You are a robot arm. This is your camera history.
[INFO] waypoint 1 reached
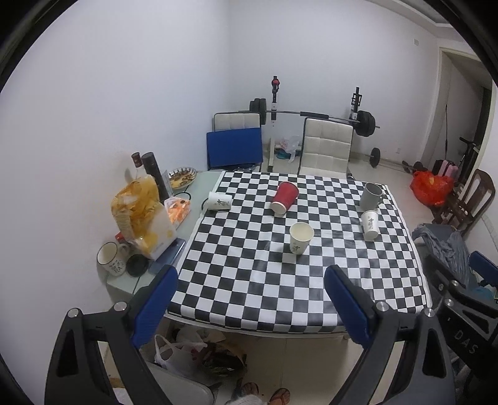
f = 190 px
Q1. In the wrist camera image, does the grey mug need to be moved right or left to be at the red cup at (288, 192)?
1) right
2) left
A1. 2)

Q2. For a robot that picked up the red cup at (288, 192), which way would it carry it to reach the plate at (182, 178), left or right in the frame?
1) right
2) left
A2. 2)

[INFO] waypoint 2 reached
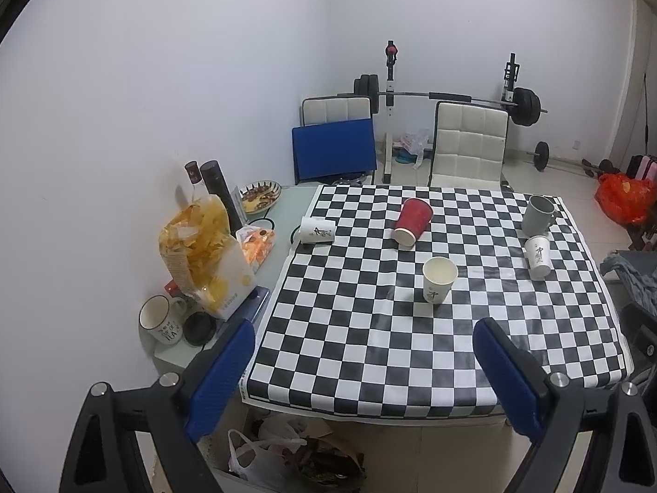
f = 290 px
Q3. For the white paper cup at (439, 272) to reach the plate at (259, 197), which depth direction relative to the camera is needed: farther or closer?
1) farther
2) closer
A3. 1)

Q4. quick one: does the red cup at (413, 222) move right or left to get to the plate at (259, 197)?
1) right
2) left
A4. 2)

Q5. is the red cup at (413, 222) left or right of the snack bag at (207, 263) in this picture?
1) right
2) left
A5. 1)

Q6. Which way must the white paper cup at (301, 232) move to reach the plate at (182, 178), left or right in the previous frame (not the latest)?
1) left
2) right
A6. 1)

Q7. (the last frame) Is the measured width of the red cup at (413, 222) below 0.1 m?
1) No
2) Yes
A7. 2)

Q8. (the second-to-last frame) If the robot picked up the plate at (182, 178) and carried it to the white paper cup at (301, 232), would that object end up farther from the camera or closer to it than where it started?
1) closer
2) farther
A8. 1)

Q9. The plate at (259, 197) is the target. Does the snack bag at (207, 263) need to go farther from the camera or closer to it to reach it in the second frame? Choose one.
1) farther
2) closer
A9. 1)

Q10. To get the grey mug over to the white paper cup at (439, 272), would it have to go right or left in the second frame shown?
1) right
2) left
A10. 2)

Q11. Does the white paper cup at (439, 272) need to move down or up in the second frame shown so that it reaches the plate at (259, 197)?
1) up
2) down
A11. 1)

